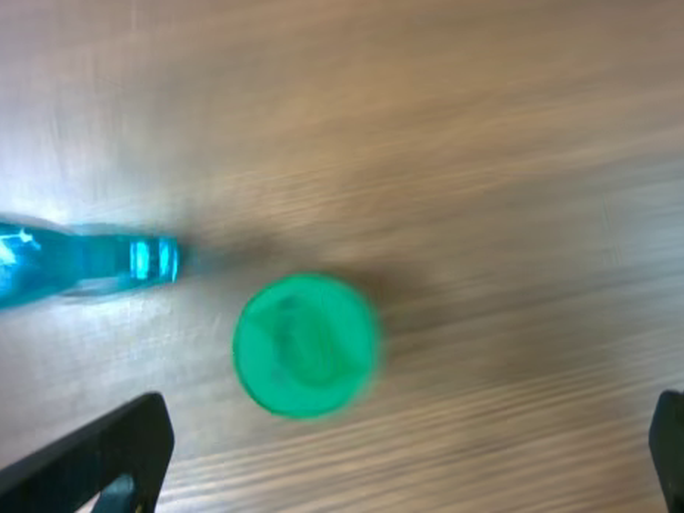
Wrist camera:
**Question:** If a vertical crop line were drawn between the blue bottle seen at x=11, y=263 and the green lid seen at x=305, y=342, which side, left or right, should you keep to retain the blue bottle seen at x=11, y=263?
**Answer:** Left

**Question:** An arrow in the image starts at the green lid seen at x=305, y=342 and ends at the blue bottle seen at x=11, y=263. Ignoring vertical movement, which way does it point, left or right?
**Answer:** Left

